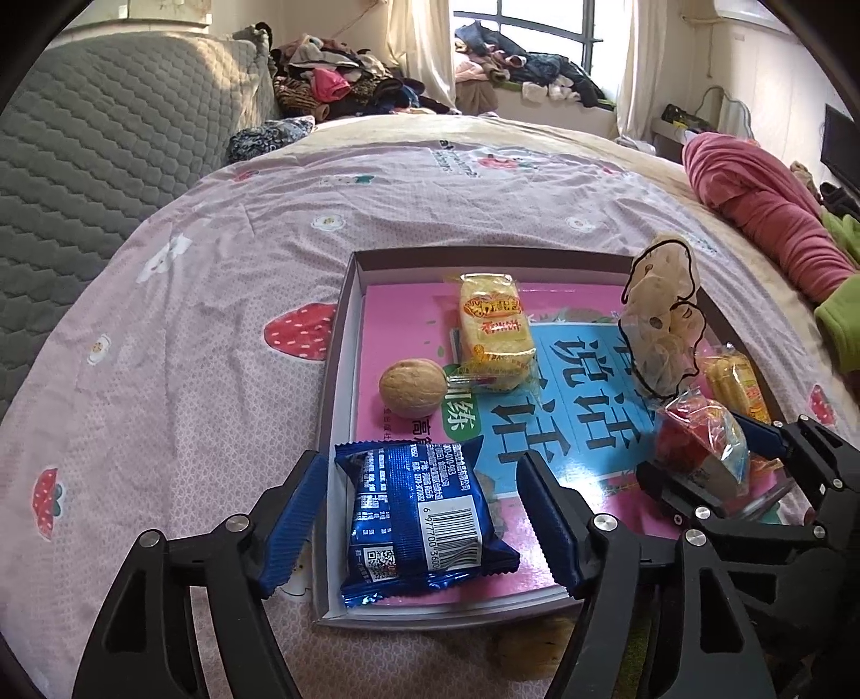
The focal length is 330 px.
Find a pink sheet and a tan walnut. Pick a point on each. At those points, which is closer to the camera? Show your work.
Pink sheet: at (214, 258), depth ≈ 28.1 cm
Tan walnut: at (412, 387), depth ≈ 15.9 cm
Depths: 15.9 < 28.1
Answer: tan walnut
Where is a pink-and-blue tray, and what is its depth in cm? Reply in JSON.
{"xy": [344, 334], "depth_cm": 18.5}
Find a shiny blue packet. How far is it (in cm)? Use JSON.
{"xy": [420, 516], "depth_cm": 11.7}
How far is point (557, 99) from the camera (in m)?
1.746
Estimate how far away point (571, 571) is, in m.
0.062
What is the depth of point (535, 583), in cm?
11.8
